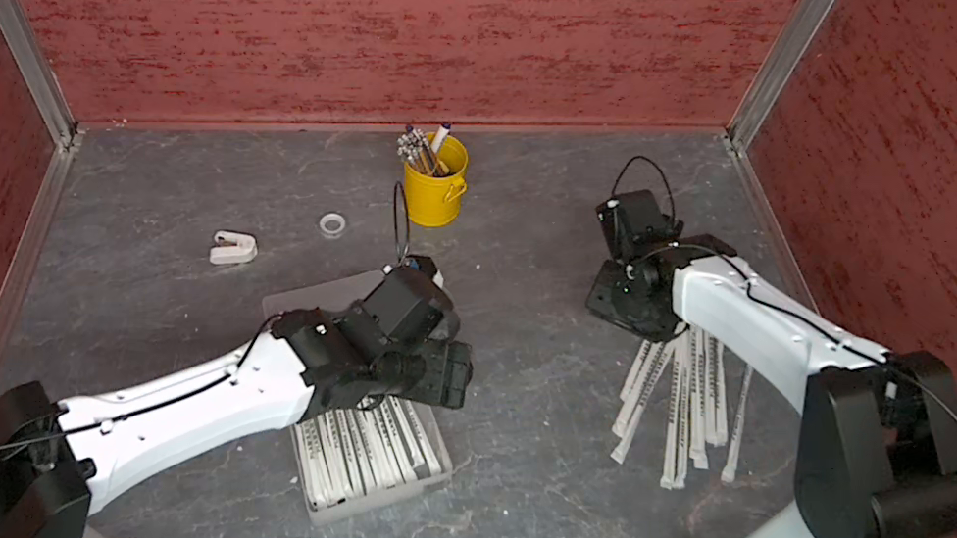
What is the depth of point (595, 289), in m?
0.85
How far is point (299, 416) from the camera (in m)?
0.56
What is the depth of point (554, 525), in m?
0.83
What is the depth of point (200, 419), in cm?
49.2
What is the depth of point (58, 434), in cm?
44.8
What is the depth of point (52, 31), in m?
1.12
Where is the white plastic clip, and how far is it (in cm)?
(228, 248), 105.4 cm
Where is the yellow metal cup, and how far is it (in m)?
(429, 199), 1.060 m
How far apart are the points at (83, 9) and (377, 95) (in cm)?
48.4
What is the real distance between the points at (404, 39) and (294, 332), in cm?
65.5
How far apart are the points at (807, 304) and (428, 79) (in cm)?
68.1
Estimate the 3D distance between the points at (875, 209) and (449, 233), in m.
0.57
